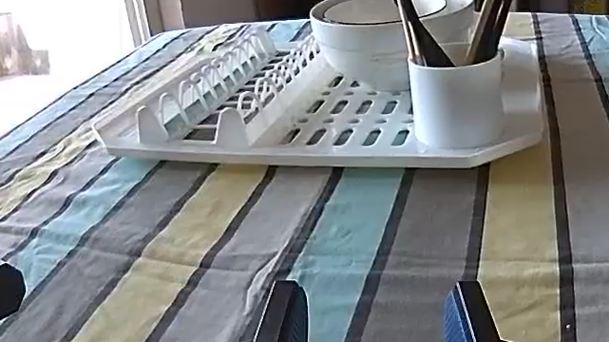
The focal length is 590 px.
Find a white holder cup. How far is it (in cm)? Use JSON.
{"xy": [457, 104], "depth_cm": 39.4}
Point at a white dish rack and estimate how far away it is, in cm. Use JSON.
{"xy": [267, 126], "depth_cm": 48.0}
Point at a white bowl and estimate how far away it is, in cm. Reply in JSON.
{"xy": [356, 28], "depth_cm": 47.7}
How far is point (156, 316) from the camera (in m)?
0.293
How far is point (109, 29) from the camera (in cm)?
148.2
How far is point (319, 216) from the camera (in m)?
0.367
